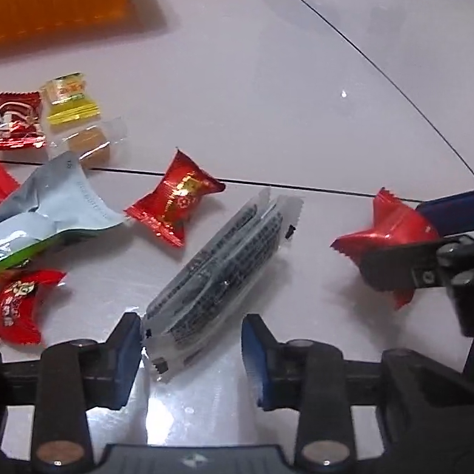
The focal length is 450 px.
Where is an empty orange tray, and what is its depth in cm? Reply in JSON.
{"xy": [36, 5], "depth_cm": 30.2}
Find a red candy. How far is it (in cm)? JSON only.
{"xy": [176, 199], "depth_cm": 22.1}
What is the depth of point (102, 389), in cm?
9.6
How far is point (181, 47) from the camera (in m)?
0.324
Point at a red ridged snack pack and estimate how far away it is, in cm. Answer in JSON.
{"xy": [385, 224], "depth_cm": 19.2}
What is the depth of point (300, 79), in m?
0.310
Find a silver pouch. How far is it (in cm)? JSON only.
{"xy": [12, 248], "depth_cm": 19.5}
